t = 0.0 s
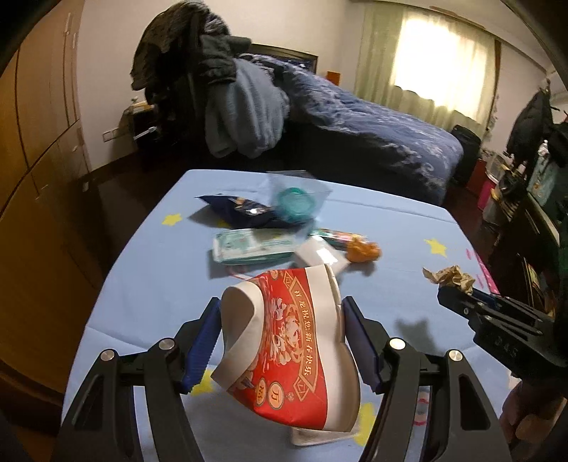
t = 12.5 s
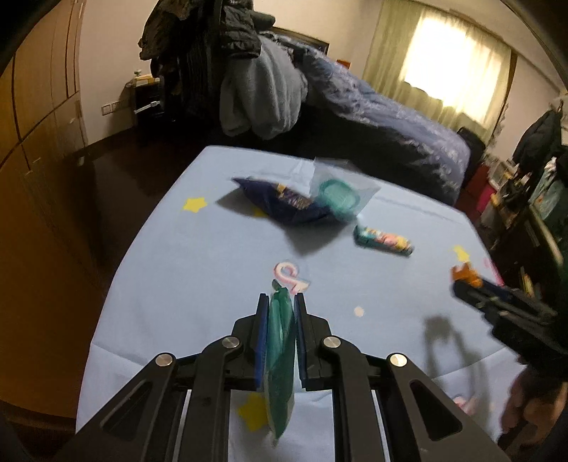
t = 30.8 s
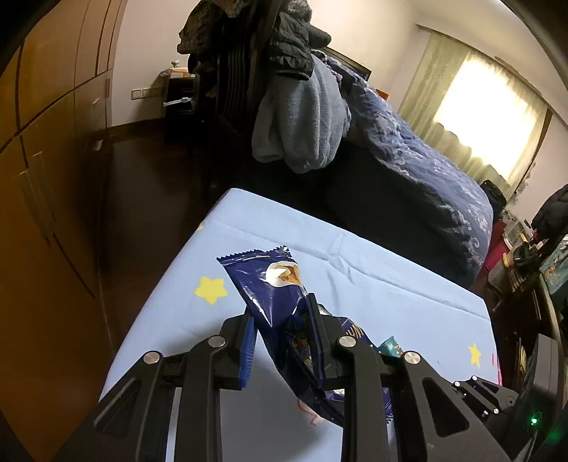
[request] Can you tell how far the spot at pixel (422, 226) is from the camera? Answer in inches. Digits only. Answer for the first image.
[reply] 12.8
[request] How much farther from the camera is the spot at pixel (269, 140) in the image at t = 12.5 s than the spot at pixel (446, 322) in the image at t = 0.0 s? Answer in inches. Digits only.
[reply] 19.9
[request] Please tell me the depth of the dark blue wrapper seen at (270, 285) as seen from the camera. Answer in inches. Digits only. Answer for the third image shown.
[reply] 4.3
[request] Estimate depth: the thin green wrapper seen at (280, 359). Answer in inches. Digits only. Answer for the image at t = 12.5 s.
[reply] 3.2
